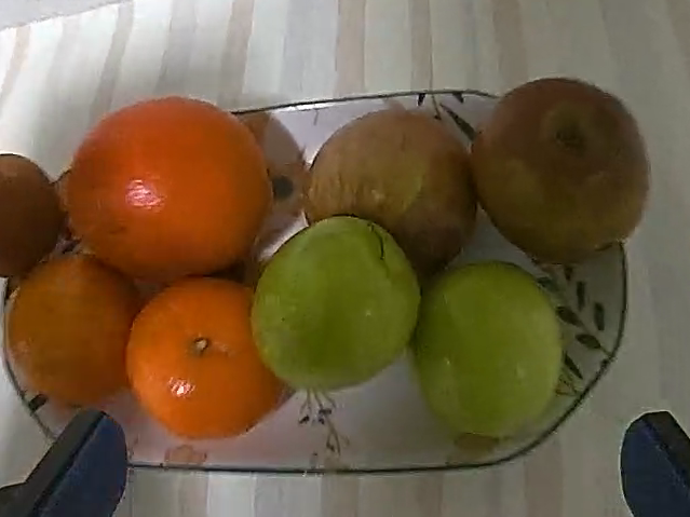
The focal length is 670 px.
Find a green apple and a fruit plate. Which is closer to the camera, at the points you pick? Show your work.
Green apple: at (336, 298), depth ≈ 20.3 cm
Fruit plate: at (378, 424), depth ≈ 25.2 cm
Compare the depths: 20.3 < 25.2
Closer: green apple
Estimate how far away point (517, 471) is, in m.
0.250
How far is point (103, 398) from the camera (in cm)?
25.3
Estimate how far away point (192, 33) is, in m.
0.362
